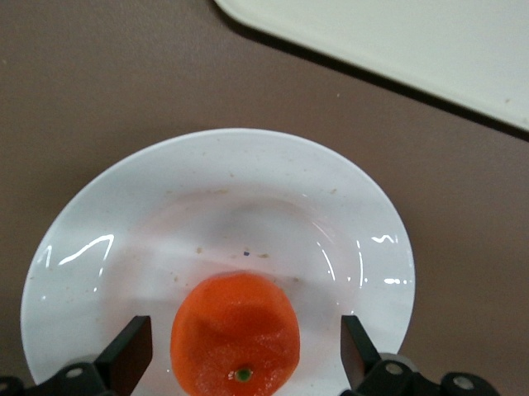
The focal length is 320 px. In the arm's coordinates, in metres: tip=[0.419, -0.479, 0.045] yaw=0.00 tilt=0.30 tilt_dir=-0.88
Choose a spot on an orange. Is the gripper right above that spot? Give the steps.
Orange: pixel (235, 334)
Going straight down, the gripper lands at: (247, 322)
Error right in the picture ≈ -0.007 m
Error up in the picture ≈ 0.001 m
Picture right, in the arm's axes = (cos(yaw), sin(yaw)) = (cos(0.00), sin(0.00)) = (1.000, 0.000)
Picture up, in the arm's axes = (-sin(yaw), cos(yaw)) = (0.000, 1.000)
Move = error right × picture right + error up × picture up = -0.007 × (1.000, 0.000) + 0.001 × (0.000, 1.000) = (-0.007, 0.001) m
New position = tip + move = (0.419, -0.479) + (-0.007, 0.001) = (0.412, -0.478) m
Distance to move = √((-0.007)² + 0.001²) = 0.007 m
Lined up (within 0.02 m)? 0.007 < 0.02, so yes
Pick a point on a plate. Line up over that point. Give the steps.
Plate: pixel (165, 214)
Going straight down, the gripper lands at: (247, 322)
Error right in the picture ≈ -0.039 m
Error up in the picture ≈ 0.049 m
Picture right, in the arm's axes = (cos(yaw), sin(yaw)) = (cos(0.00), sin(0.00)) = (1.000, 0.000)
Picture up, in the arm's axes = (-sin(yaw), cos(yaw)) = (0.000, 1.000)
Move = error right × picture right + error up × picture up = -0.039 × (1.000, 0.000) + 0.049 × (0.000, 1.000) = (-0.039, 0.049) m
New position = tip + move = (0.419, -0.479) + (-0.039, 0.049) = (0.380, -0.430) m
Distance to move = √((-0.039)² + 0.049²) = 0.063 m
Lined up to begin with (within 0.02 m)? 0.063 ≥ 0.02, so no
